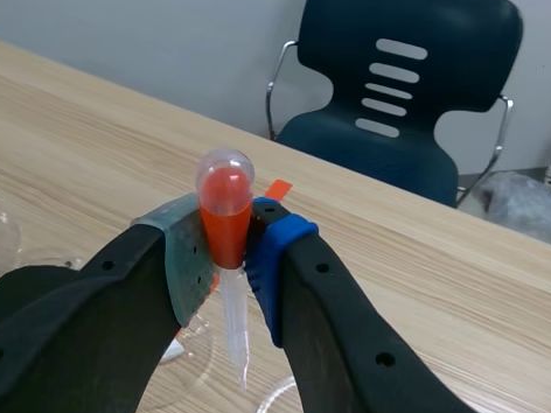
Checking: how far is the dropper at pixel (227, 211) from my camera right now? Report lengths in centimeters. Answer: 9.9 centimetres
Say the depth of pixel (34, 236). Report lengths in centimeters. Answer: 42.2 centimetres
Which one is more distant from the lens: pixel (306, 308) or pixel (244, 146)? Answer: Pixel (244, 146)
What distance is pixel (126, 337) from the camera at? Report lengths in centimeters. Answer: 8.2 centimetres
